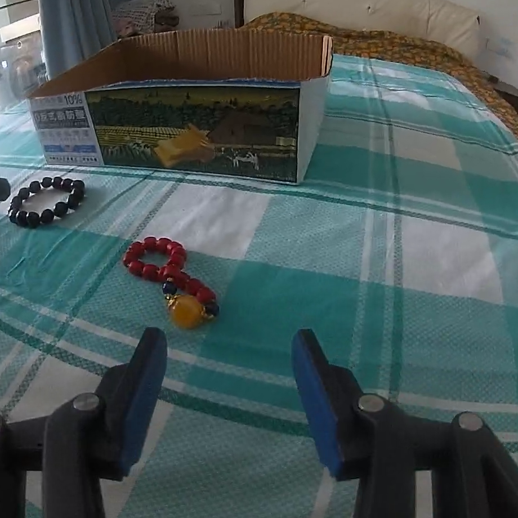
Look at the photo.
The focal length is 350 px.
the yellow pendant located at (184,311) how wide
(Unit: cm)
1.8cm
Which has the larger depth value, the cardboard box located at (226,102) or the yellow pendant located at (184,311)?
The cardboard box
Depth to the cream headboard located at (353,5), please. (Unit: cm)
176.1cm
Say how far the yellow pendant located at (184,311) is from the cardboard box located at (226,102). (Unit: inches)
6.1in
